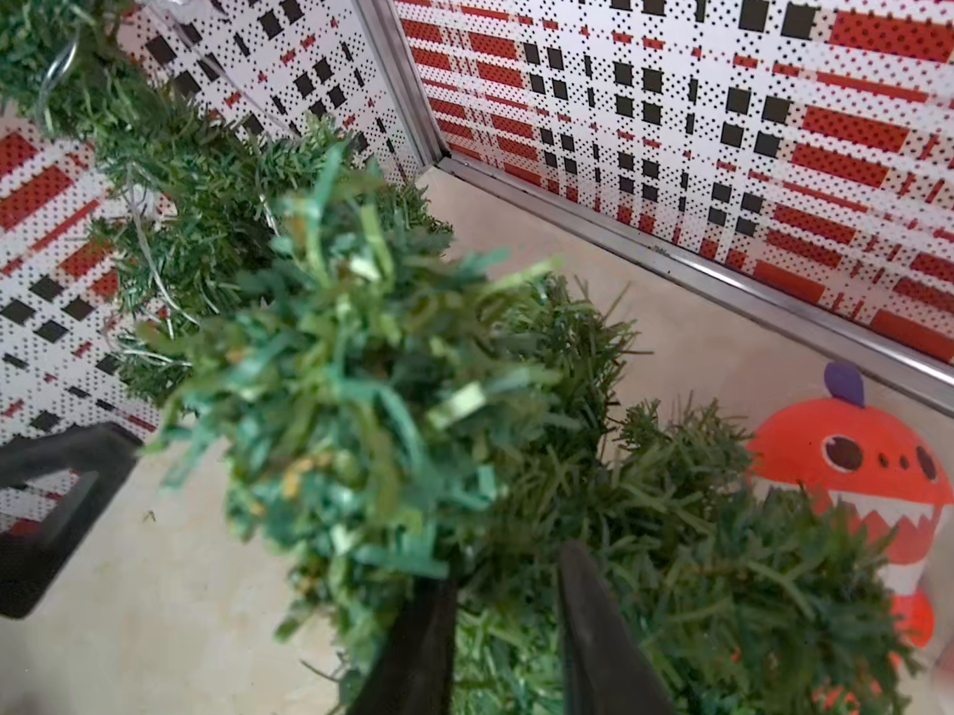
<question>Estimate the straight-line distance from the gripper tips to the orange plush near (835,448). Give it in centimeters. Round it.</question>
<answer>Approx. 31 cm</answer>
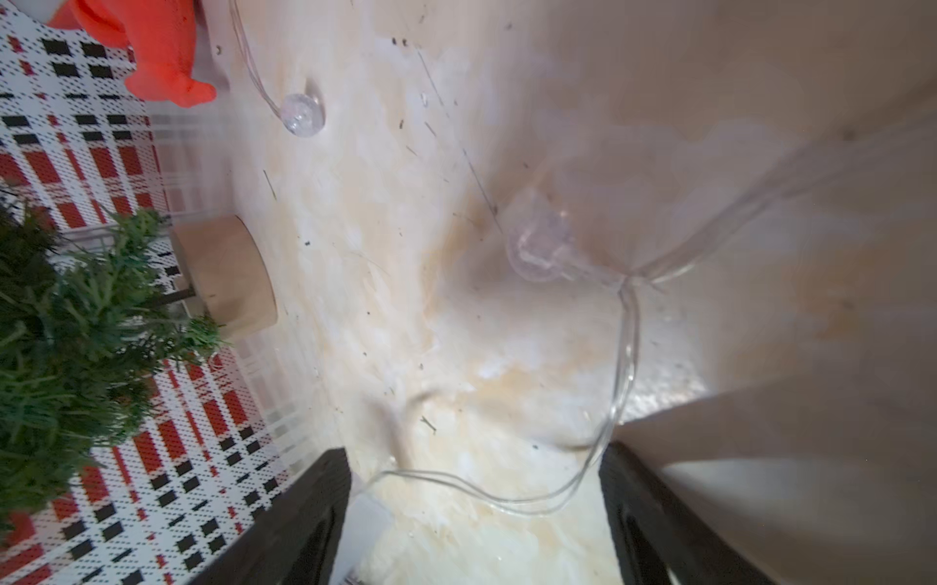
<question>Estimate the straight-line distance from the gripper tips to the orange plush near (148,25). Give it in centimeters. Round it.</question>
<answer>Approx. 29 cm</answer>
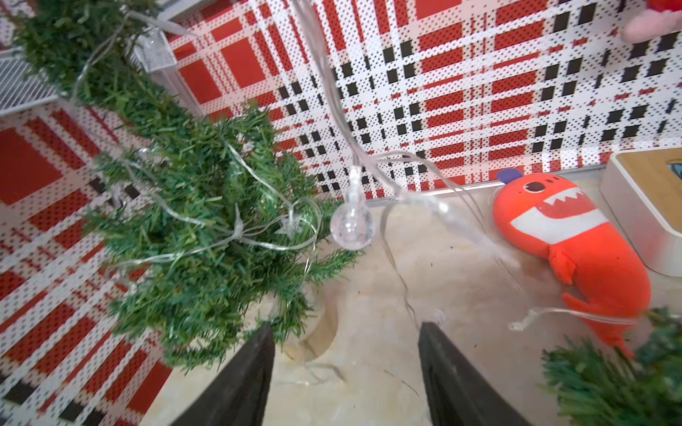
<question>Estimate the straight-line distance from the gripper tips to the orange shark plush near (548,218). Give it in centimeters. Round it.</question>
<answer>Approx. 33 cm</answer>
